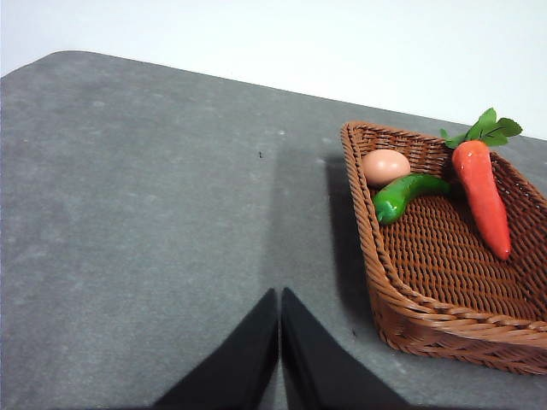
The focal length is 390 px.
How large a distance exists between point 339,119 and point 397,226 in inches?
12.16

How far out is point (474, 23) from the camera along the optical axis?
0.652 metres

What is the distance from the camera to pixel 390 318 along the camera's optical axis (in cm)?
24.4

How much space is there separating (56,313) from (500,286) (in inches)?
13.19

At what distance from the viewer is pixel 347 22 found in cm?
64.6

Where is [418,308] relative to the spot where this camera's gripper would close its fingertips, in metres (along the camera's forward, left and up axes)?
(0.090, -0.074, -0.027)

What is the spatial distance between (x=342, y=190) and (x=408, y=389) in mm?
238

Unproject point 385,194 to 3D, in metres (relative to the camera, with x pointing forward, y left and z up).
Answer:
(0.367, -0.100, 0.011)

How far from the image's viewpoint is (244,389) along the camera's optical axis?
71mm

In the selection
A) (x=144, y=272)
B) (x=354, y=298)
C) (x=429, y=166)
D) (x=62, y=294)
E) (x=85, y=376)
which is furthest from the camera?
(x=429, y=166)

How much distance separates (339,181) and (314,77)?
1.026ft

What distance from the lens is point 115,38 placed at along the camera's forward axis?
65.1 cm

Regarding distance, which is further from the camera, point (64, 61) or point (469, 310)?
point (64, 61)

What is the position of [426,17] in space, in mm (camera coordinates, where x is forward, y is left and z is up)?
(645, -243, 311)

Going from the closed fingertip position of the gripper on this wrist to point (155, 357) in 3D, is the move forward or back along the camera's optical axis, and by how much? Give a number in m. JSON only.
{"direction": "forward", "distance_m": 0.105}

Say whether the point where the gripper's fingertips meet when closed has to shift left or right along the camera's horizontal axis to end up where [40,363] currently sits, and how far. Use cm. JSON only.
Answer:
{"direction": "left", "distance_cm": 13.1}

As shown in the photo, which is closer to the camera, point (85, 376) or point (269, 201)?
point (85, 376)

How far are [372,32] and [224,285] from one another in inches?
21.54

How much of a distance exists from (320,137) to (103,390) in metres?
0.431

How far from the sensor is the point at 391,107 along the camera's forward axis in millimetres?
734

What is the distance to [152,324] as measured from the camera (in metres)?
0.246

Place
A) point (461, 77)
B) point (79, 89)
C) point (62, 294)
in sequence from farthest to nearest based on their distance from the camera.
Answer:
point (461, 77) > point (79, 89) > point (62, 294)

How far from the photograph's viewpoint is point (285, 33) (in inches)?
25.70

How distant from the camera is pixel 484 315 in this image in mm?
215

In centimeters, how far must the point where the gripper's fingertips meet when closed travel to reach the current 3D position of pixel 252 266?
18.7

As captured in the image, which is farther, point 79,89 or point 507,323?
point 79,89

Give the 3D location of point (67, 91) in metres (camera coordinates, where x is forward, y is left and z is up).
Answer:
(0.512, 0.278, 0.149)
